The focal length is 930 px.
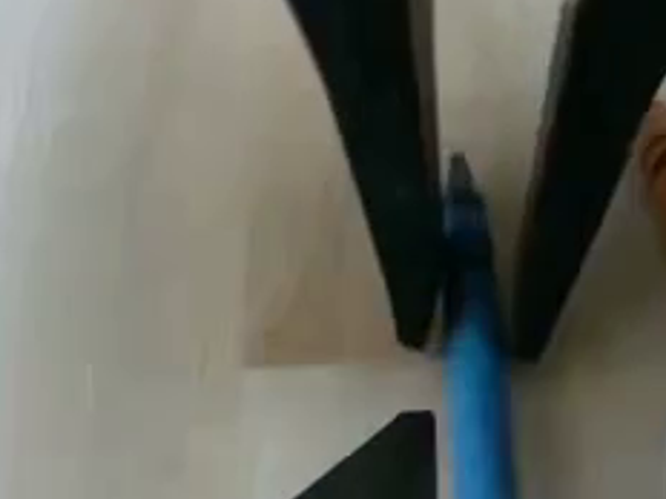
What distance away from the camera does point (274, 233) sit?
0.523 ft

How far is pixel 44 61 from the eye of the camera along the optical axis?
0.192 m

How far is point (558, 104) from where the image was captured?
4.54 inches

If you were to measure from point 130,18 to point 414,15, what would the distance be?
91mm

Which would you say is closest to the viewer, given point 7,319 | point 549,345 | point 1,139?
point 549,345

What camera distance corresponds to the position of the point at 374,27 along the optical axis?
11.7 cm

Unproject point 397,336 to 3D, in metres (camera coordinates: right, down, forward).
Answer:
(0.010, 0.013, 0.138)

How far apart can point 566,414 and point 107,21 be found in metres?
0.122

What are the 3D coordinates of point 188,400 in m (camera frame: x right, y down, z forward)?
(-0.021, 0.023, 0.145)

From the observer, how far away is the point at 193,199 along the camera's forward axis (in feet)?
0.547

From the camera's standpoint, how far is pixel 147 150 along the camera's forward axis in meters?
0.174

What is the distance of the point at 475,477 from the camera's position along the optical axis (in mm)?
121

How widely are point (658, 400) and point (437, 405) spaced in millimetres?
33

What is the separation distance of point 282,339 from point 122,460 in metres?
0.029

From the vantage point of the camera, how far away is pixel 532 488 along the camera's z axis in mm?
127

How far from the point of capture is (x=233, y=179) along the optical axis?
0.168 metres

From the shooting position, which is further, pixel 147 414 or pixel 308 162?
pixel 308 162

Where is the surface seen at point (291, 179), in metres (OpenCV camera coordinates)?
(-0.007, -0.012, 0.165)

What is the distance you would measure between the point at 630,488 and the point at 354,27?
0.237ft

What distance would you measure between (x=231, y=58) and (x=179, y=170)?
1.07 inches

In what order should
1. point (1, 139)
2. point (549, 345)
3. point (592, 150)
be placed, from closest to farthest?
point (592, 150) → point (549, 345) → point (1, 139)

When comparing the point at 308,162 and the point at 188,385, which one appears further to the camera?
the point at 308,162

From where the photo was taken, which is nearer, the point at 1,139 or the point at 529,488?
the point at 529,488
